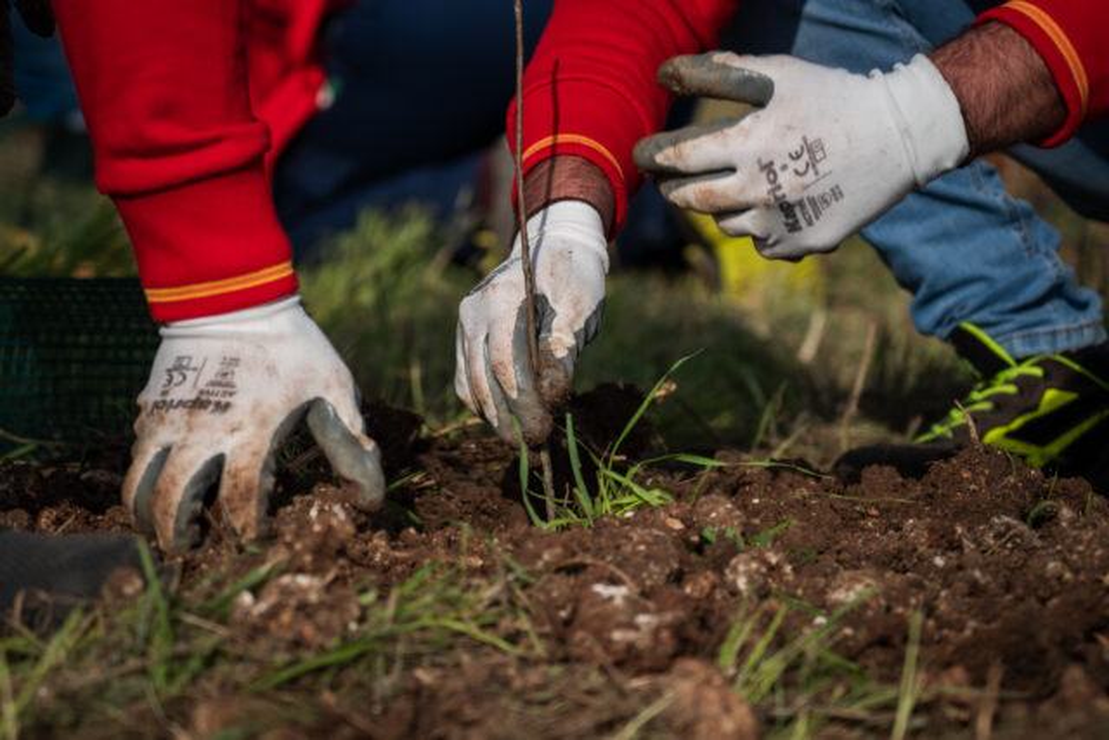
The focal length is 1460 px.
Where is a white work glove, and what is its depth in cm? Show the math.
Pixel: (804, 146)
Opposite edges: (638, 160), (964, 132)
Size in the image = sqrt((964 - 638)^2 + (160 - 132)^2) = 327 px
Real size: about 20.8 cm
Depth = focal length * real size / size in the image = 1460 * 20.8 / 327 = 92.9 cm
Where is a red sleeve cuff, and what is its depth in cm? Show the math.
Pixel: (208, 246)
Opposite edges: (132, 241), (291, 252)
Size in the image = sqrt((291 - 132)^2 + (252 - 241)^2) = 159 px
Real size: about 9.3 cm
Depth = focal length * real size / size in the image = 1460 * 9.3 / 159 = 85.4 cm
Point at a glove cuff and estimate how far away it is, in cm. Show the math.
Pixel: (236, 316)
Opposite edges: (162, 331), (298, 304)
Size in the image = sqrt((298 - 162)^2 + (331 - 304)^2) = 139 px
Real size: about 8.3 cm
Depth = focal length * real size / size in the image = 1460 * 8.3 / 139 = 87.2 cm
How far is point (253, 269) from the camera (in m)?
0.86
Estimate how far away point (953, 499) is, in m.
0.93
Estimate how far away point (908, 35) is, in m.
1.19
